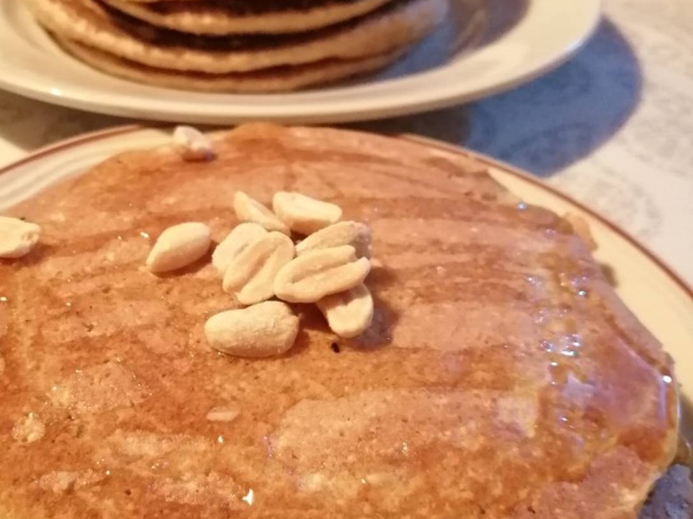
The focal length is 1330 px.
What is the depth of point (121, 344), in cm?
26.6
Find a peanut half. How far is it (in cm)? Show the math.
Location: (254, 330)
Opposite edges: (205, 334), (298, 325)
Size in pixels = √((298 − 205)² + (334 − 325)²) = 93 px
True size ≈ 1.8 cm
Distance from the camera = focal length × true size ÷ size in pixels = 1330 × 1.8 ÷ 93 = 25.7 cm
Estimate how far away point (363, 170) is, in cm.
30.9
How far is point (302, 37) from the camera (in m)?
0.373
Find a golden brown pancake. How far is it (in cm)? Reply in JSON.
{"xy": [316, 421], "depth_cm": 25.5}
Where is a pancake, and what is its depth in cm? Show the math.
Location: (232, 81)
Opposite edges: (58, 42), (393, 60)
Size in pixels = √((393 − 58)² + (60 − 42)²) = 335 px
True size ≈ 9.5 cm
Distance from the camera = focal length × true size ÷ size in pixels = 1330 × 9.5 ÷ 335 = 37.7 cm
